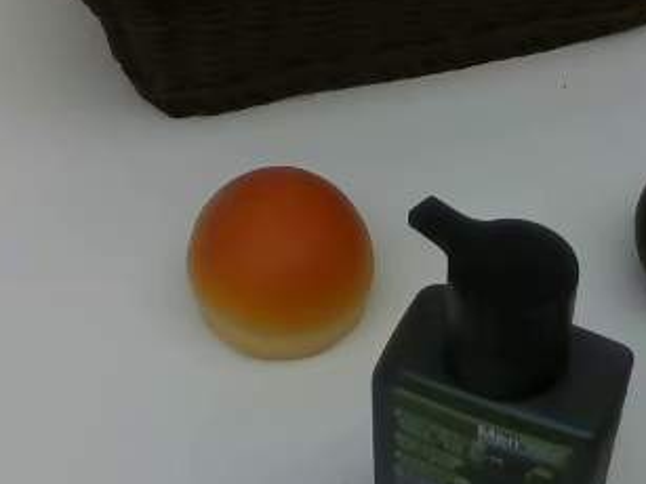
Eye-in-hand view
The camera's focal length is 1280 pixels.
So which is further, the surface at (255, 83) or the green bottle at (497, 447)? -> That's the surface at (255, 83).
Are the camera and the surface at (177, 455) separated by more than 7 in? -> yes
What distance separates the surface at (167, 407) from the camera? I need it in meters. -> I'd say 0.451 m.
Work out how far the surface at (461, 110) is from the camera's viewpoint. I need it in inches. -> I'd say 21.3 in.
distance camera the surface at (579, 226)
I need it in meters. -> Roughly 0.498 m from the viewpoint.
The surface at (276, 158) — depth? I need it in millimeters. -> Close to 526 mm.
